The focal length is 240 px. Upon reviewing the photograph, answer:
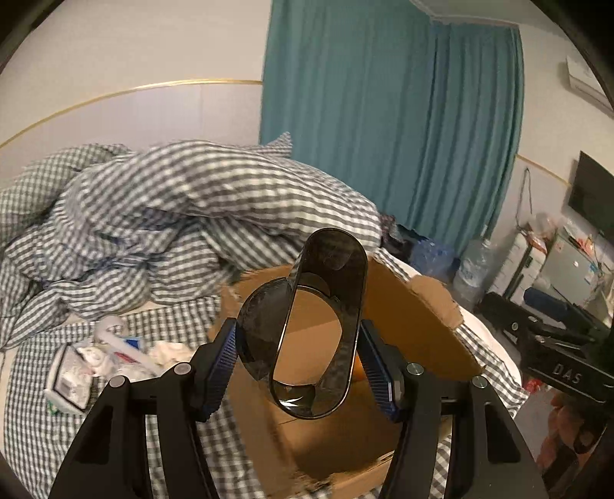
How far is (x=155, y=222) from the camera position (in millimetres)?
415

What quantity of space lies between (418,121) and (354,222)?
210.7cm

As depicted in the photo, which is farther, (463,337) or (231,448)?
(463,337)

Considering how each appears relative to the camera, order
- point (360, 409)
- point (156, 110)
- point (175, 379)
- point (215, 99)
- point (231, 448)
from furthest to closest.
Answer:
point (215, 99), point (156, 110), point (360, 409), point (231, 448), point (175, 379)

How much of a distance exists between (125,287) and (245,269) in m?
0.298

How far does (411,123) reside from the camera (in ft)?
5.697

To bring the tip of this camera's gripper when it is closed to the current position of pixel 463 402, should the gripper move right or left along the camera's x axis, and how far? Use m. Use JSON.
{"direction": "right", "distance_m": 0.059}

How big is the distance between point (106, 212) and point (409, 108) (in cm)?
228.0

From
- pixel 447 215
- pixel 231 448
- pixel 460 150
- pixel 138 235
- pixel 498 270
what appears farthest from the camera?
pixel 447 215

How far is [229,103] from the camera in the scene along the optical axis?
109.1 cm

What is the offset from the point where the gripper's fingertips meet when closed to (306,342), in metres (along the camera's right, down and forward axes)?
(0.013, 0.101, 0.260)

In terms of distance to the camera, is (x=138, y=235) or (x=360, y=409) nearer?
(x=360, y=409)

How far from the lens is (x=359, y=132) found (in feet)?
5.289

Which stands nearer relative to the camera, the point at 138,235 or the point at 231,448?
the point at 231,448

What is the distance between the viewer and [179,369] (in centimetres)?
7.2

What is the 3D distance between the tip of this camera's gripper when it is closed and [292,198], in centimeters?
26.5

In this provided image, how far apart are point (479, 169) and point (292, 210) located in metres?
2.310

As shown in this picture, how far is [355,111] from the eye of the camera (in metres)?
1.493

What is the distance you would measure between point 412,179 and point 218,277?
7.400 feet

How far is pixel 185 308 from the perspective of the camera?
1.592ft

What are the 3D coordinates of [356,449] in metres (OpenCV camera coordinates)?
(0.086, 0.281, 0.268)

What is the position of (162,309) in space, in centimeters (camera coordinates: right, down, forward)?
(-31.3, 10.8, 47.5)

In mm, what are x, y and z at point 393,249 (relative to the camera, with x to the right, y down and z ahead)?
(850, -116, 2012)

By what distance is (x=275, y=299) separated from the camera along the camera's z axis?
0.114 meters

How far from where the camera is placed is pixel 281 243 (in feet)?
1.368

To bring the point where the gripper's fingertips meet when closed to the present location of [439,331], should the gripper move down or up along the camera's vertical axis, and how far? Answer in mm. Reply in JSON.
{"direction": "down", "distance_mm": 60}

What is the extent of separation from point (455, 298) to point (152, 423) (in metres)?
1.999
